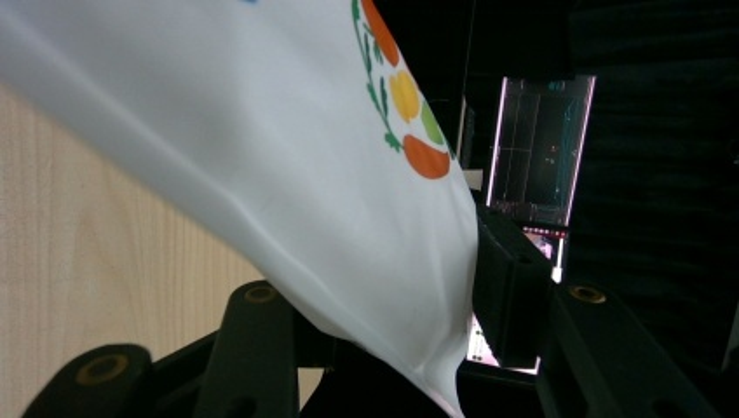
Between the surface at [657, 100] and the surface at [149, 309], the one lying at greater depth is the surface at [657, 100].
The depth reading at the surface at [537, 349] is 0.08 m.
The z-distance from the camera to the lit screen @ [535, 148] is 1.78 m.
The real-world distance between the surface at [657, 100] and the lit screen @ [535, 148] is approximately 0.66 m.
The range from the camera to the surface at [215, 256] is 0.29 m.
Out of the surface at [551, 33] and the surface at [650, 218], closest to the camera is the surface at [551, 33].
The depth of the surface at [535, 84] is 1.73 m.
